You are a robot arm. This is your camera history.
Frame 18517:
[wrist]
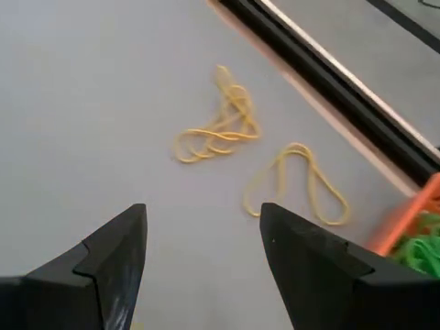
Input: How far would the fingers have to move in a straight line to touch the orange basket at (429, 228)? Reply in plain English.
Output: From the end effector fingertips to the orange basket at (429, 228) it is 0.224 metres.
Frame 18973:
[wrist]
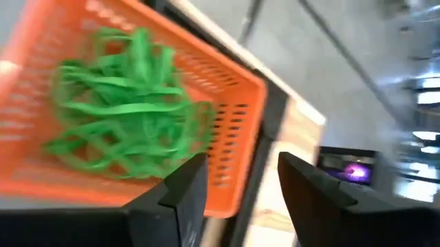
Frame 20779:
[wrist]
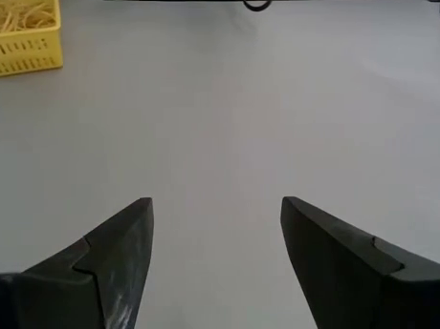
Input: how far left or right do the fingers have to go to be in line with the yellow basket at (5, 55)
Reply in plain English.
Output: The left/right displacement of the yellow basket at (5, 55) relative to the tool tip is 0.203 metres to the left.
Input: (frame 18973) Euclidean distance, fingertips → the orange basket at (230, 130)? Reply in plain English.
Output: The orange basket at (230, 130) is located 0.086 metres from the end effector's fingertips.
